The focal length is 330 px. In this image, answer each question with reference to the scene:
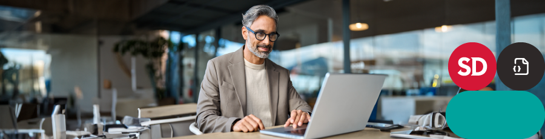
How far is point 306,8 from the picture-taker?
5.82 m

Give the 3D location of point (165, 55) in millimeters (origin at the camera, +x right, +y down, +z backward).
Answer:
(-2821, -358, -8586)

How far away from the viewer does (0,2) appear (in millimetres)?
7363

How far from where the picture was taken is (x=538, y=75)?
3.06 metres

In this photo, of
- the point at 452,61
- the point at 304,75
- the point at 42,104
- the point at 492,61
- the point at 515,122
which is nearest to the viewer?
the point at 515,122

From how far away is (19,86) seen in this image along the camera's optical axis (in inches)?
297

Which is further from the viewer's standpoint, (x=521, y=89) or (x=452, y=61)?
(x=452, y=61)

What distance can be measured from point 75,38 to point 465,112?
30.9 ft

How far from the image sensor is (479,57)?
10.2 ft

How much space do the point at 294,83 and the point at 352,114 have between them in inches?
191

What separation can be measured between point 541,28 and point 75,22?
31.2ft

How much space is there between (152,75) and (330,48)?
4662 millimetres

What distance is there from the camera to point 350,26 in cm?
509

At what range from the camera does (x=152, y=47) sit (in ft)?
25.3

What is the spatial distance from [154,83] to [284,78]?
21.9 ft

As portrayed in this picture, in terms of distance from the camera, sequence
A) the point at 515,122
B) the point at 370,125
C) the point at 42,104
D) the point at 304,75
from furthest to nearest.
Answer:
the point at 42,104 → the point at 304,75 → the point at 370,125 → the point at 515,122

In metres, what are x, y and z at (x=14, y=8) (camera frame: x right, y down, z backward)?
(-5.95, -1.42, -7.54)

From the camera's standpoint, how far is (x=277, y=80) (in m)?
2.13

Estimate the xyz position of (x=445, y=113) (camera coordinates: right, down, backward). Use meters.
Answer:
(0.87, 0.22, -1.64)

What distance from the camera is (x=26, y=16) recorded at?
306 inches

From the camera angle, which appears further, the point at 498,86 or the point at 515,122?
the point at 498,86

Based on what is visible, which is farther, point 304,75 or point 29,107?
point 304,75

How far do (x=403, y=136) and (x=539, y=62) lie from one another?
2.60 metres
